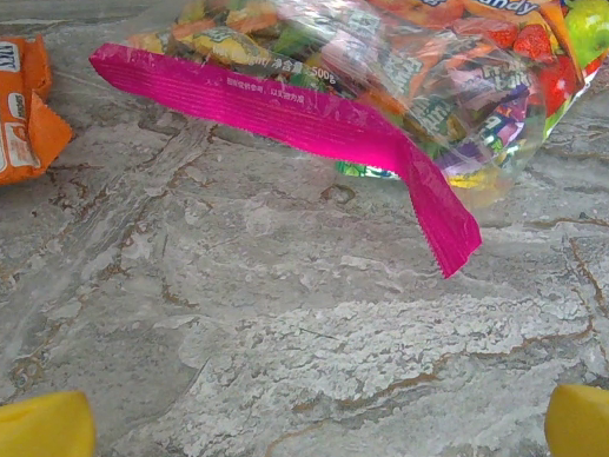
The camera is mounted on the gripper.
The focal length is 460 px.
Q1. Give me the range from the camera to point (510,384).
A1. That's 15 cm.

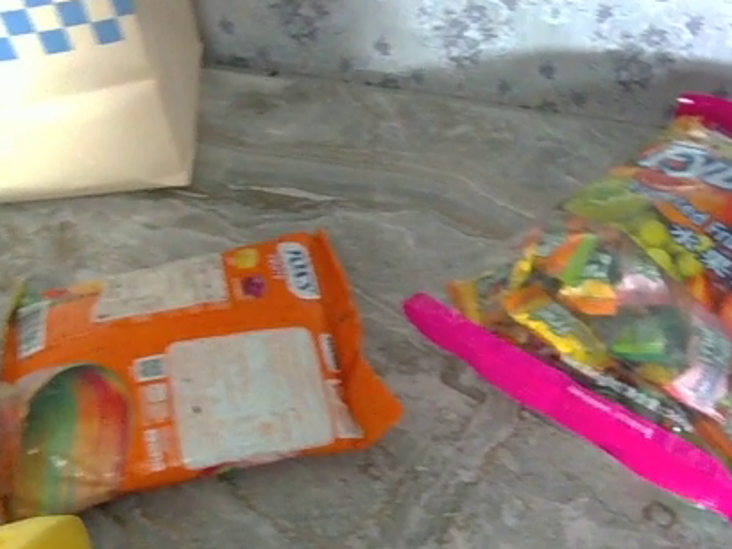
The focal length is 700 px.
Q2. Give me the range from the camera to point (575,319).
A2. That's 30 cm.

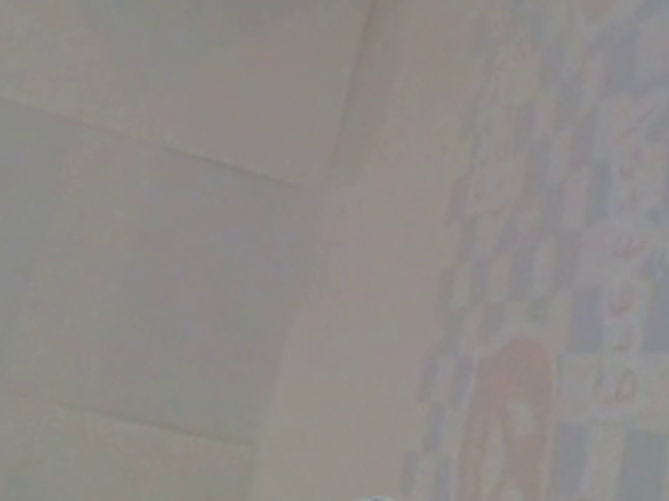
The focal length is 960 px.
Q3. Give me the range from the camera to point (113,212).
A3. That's 34 cm.

